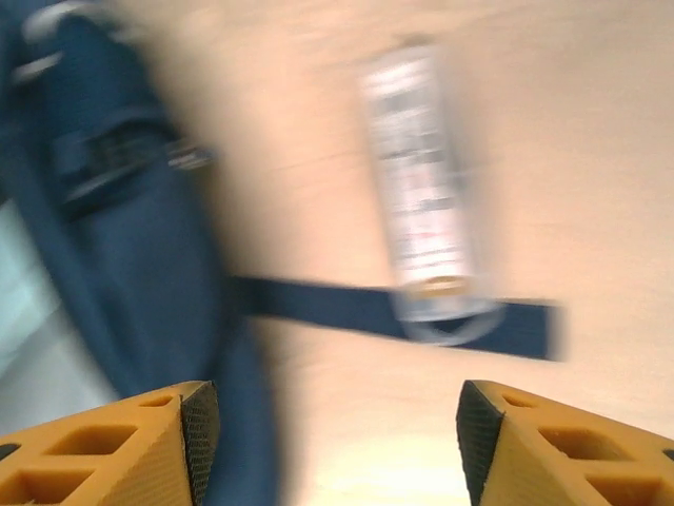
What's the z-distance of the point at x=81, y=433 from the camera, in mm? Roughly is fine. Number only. 70
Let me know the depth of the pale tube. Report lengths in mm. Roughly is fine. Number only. 192
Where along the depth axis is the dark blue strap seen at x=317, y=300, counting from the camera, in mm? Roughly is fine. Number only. 232
